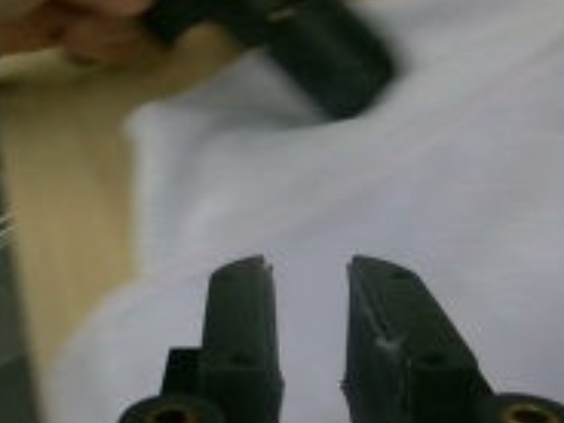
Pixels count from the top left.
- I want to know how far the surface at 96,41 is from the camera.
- 27.7 cm.
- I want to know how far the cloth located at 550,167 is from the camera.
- 19.6 cm.
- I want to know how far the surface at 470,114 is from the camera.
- 21.6 cm.
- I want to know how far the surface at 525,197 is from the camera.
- 19.1 cm.
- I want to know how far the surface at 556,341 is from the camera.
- 16.4 cm.
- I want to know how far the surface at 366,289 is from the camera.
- 9.6 cm.
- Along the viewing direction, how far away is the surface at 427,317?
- Roughly 8.7 cm.
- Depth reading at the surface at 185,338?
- Approximately 19.6 cm.
